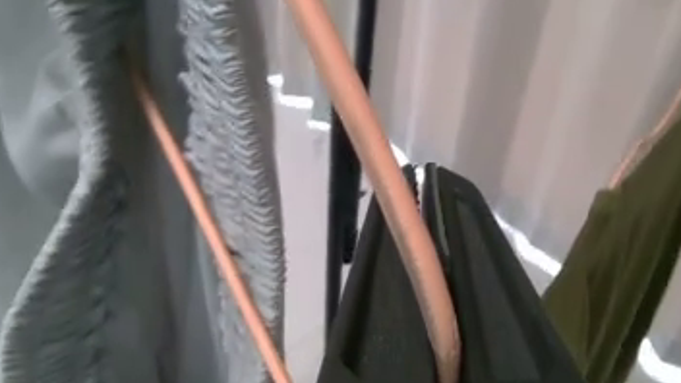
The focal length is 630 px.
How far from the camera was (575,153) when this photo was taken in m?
1.358

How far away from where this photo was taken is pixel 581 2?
121.1 centimetres

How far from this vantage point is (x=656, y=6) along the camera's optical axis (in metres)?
1.089

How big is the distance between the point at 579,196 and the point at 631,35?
0.383 metres

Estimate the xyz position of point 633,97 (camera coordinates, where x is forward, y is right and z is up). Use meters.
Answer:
(1.193, 0.570, 0.182)

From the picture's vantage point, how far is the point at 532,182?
1.495 m

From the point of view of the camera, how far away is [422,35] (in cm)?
154.8

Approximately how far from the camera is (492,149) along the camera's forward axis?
60.94 inches

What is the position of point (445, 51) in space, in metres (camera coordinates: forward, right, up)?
(1.496, 0.253, 0.335)

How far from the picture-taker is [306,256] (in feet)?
5.234

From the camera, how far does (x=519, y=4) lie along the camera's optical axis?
1.302 m

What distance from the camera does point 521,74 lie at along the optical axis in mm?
1402

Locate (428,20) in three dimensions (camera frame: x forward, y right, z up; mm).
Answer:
(1506, 212, 411)
